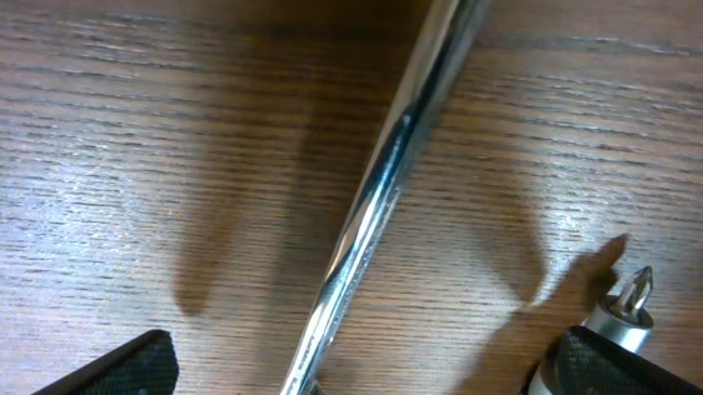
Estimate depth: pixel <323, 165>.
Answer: 8.1 cm, roughly.
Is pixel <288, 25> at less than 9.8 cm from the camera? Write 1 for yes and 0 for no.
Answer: 1
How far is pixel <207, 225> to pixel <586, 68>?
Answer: Estimated: 8.0 cm.
